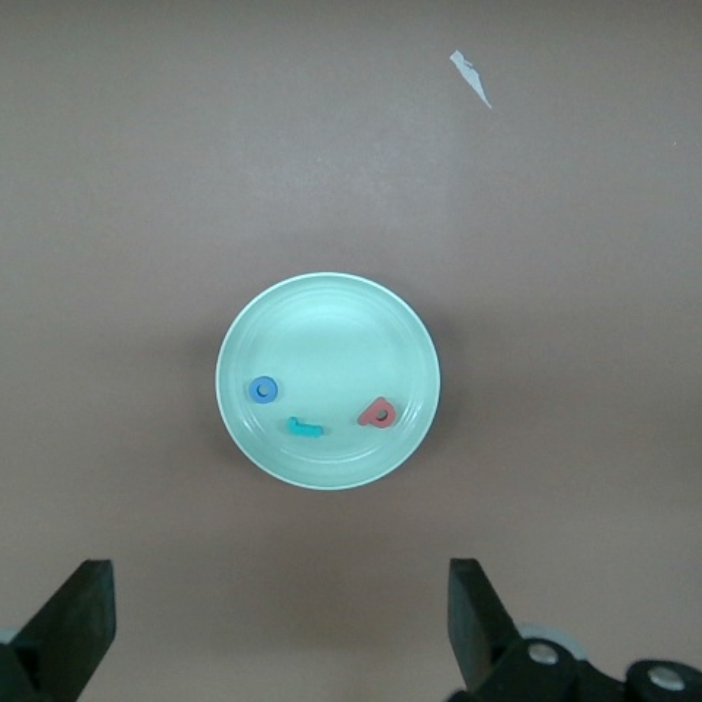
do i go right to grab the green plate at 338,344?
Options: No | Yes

Yes

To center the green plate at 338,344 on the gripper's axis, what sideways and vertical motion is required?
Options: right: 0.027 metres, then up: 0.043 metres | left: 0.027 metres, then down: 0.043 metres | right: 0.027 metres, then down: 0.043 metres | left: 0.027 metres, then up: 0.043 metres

right: 0.027 metres, then up: 0.043 metres

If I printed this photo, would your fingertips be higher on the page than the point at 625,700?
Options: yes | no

yes

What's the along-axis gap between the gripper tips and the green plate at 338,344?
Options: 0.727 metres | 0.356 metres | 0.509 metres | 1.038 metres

0.356 metres

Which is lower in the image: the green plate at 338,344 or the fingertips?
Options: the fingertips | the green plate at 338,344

the fingertips

